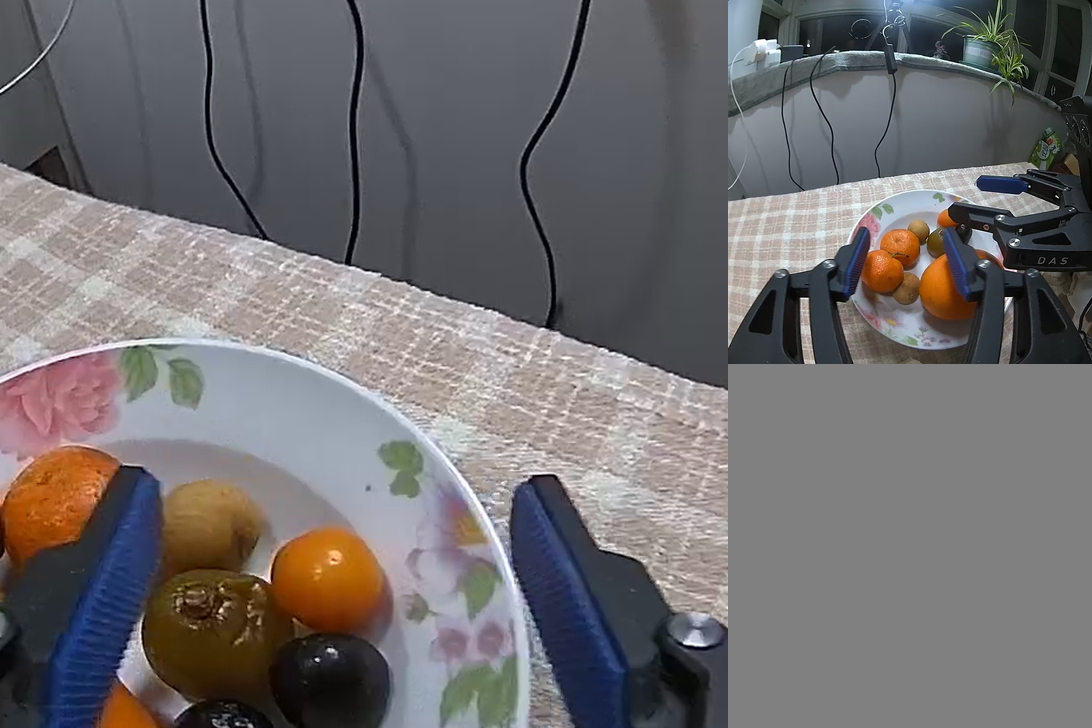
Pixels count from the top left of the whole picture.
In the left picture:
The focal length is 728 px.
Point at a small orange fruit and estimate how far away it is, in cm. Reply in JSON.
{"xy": [329, 578], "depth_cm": 14.0}
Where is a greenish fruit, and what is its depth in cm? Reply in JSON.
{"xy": [214, 630], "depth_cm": 13.5}
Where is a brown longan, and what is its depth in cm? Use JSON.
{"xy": [211, 521], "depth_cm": 16.1}
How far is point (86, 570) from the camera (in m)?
0.088
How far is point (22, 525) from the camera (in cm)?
15.1
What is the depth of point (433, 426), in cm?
20.8
